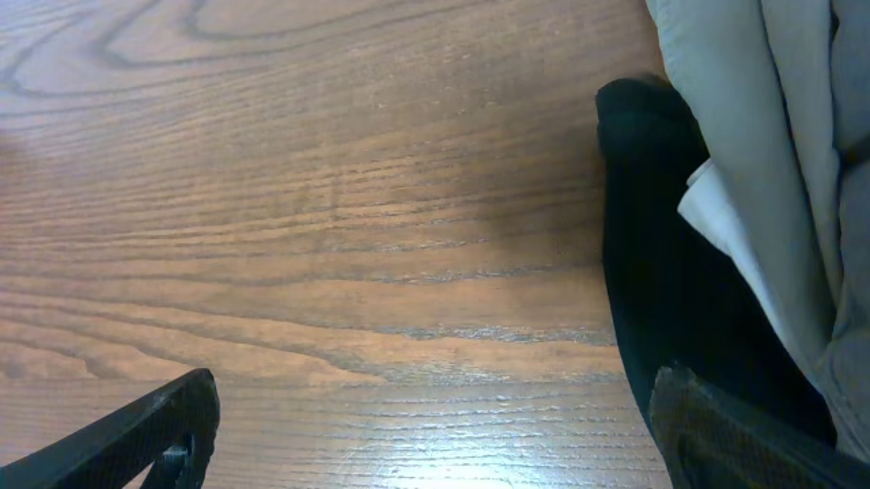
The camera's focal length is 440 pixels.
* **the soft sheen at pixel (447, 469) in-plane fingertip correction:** Right by 7 millimeters, down by 99 millimeters.
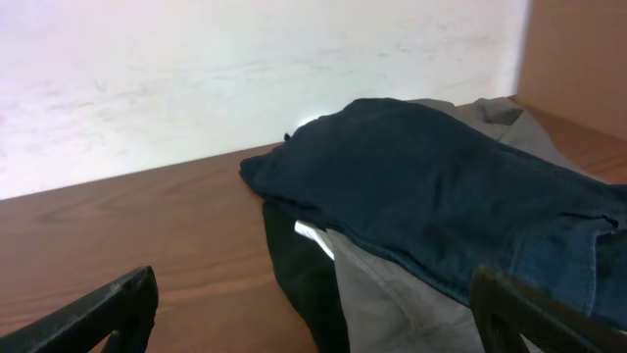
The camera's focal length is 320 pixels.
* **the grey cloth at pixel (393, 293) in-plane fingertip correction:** Right by 63 millimeters, down by 113 millimeters.
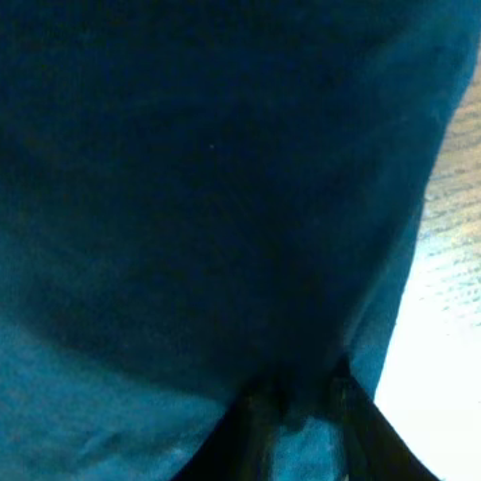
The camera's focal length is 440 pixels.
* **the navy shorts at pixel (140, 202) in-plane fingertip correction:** Left by 37 millimeters, up by 36 millimeters.
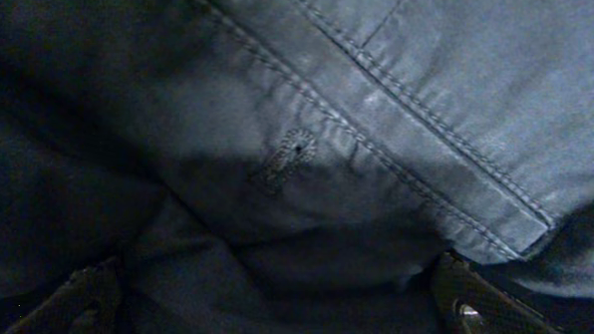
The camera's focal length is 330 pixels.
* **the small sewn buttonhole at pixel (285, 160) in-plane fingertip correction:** Right by 3 millimeters, up by 27 millimeters.
